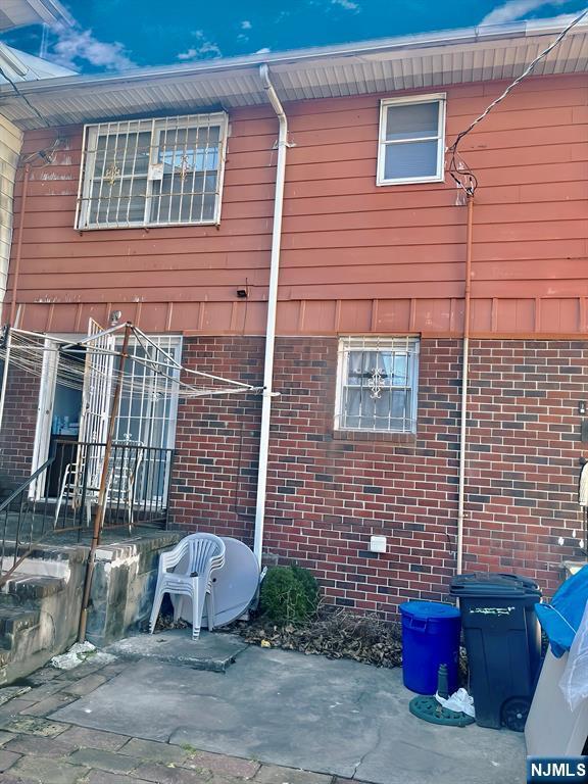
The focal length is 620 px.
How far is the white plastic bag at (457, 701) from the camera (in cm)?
424.2
